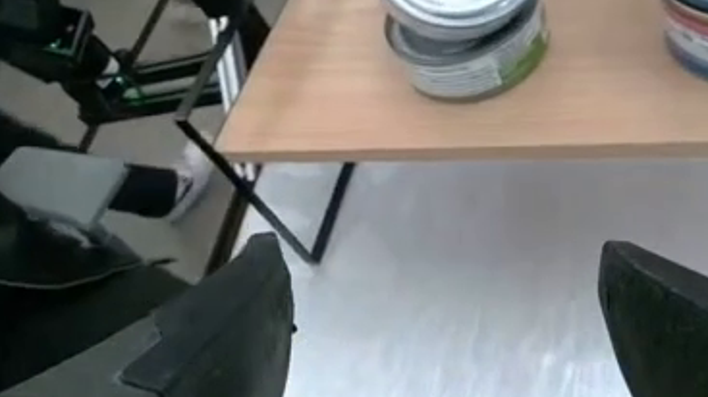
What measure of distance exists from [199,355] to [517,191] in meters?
0.431

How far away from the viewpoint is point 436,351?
42.6 centimetres

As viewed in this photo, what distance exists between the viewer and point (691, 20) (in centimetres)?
24.8

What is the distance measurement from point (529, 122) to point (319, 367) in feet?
0.814

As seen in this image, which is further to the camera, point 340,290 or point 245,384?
point 340,290

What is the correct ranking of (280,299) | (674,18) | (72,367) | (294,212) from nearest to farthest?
(72,367) < (280,299) < (674,18) < (294,212)

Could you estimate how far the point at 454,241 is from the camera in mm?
471

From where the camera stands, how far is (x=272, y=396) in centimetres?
9.5

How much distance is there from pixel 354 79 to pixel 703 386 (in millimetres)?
320

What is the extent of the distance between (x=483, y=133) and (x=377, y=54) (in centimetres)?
10.2

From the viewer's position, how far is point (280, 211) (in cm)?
56.1

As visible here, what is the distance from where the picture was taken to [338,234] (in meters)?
0.524

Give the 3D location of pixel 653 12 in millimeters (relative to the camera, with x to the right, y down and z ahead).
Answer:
(154, -95, 304)

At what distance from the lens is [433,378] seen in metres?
0.415

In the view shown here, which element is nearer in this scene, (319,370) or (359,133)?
(359,133)

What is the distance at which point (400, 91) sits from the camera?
35.6 cm

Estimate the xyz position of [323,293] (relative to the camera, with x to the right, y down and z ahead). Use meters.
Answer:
(-0.023, 0.074, 0.495)

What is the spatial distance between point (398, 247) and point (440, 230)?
0.036 metres

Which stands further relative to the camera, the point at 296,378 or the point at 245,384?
the point at 296,378

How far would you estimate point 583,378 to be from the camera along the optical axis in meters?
0.373

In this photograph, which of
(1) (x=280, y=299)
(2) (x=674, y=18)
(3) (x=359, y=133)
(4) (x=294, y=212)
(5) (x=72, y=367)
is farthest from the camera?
(4) (x=294, y=212)

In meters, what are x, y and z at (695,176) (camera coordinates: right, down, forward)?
(0.237, -0.015, 0.417)

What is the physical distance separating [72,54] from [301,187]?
295 millimetres
